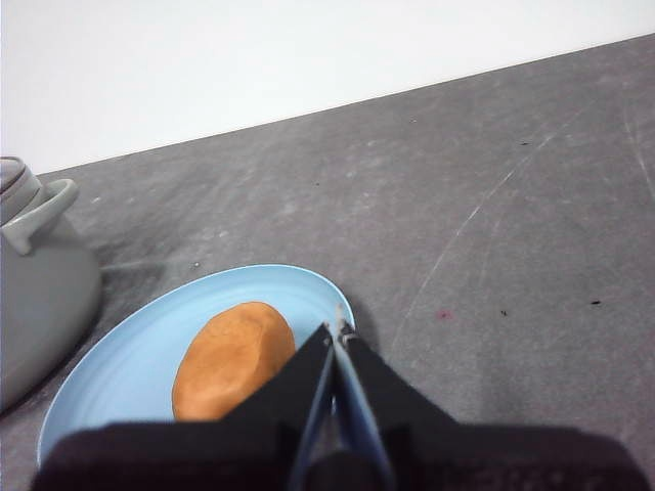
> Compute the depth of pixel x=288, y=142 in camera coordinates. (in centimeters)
68.0 centimeters
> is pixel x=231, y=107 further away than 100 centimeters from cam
no
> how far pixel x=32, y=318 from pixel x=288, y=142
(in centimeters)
43.3 centimeters
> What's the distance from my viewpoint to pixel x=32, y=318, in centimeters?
32.3 centimeters
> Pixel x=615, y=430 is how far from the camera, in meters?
0.212 meters
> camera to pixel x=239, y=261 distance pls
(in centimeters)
43.1 centimeters
